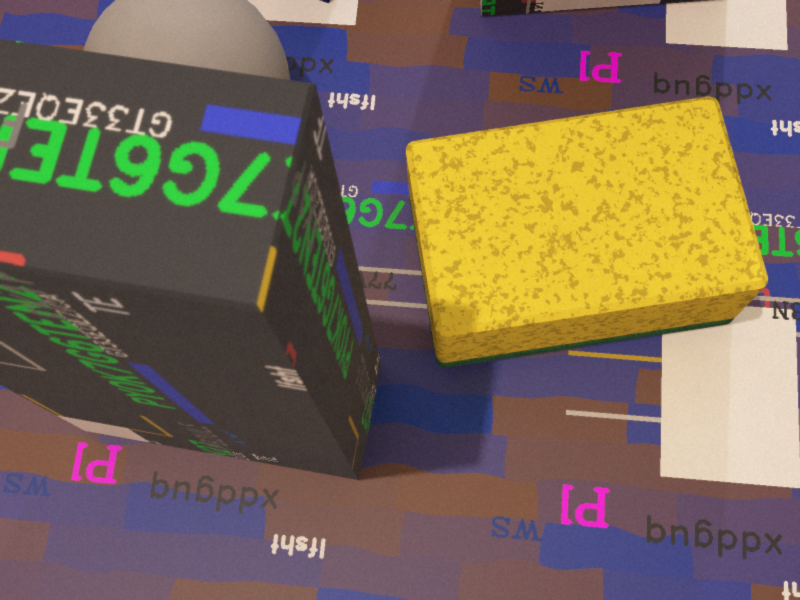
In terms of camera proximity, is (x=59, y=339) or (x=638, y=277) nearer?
(x=59, y=339)

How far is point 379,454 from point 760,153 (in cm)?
16.7

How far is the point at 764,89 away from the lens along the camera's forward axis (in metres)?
0.35

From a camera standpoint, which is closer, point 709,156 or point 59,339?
point 59,339

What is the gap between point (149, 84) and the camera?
0.516 feet

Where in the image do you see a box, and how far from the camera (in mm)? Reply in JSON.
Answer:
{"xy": [180, 259], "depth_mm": 148}

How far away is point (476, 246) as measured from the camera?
29.6cm

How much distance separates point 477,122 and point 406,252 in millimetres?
55

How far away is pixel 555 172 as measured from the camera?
0.992 feet

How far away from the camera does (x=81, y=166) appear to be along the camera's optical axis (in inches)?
6.03

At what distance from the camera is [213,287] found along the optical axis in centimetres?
14.6

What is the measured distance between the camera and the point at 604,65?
35.8 cm

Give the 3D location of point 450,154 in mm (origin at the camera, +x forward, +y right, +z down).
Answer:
(306, 15, -45)

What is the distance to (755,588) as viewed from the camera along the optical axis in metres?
0.30

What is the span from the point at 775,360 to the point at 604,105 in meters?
0.11

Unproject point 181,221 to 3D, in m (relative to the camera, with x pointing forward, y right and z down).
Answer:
(0.150, -0.033, -0.012)

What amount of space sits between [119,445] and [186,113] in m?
0.19

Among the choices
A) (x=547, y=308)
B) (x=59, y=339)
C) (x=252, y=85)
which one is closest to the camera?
(x=252, y=85)
